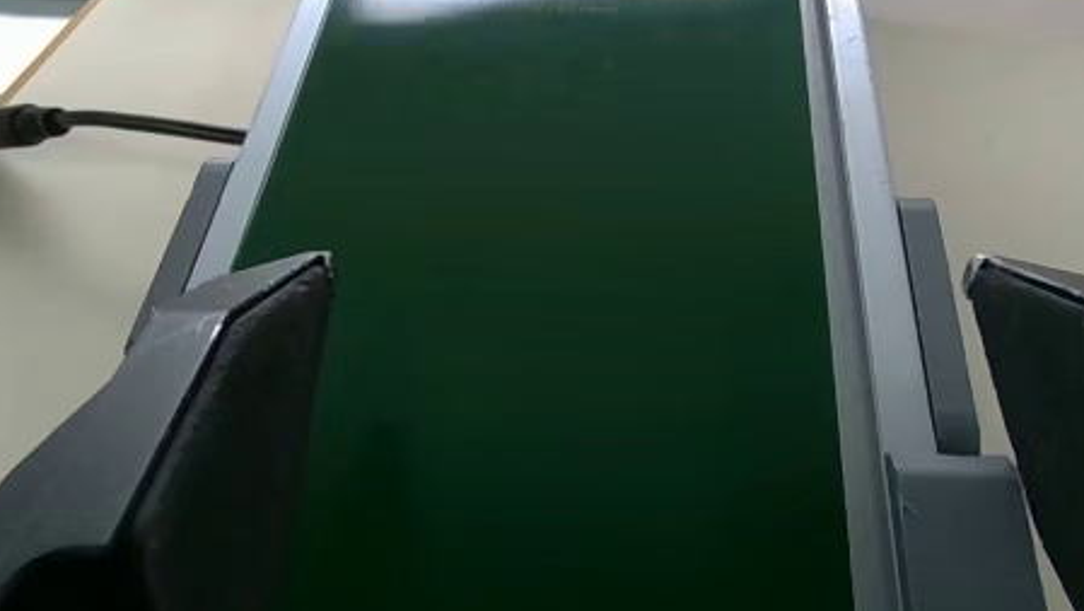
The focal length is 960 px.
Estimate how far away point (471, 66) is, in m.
0.15
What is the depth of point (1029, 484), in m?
0.10
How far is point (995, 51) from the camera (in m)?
0.21
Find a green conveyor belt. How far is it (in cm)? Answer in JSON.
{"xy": [609, 462], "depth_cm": 11.0}
